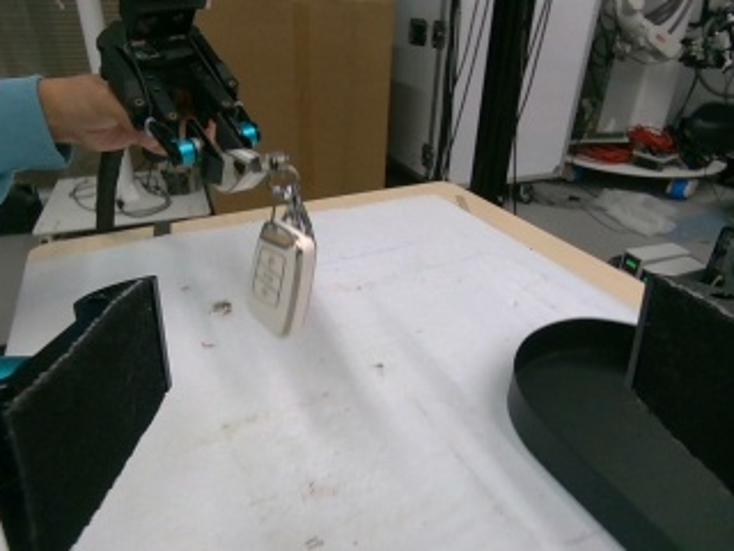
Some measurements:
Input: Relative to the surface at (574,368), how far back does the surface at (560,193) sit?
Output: 2.36 meters
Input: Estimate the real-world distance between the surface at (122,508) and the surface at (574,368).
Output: 0.32 meters
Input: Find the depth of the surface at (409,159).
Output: 2.49 meters
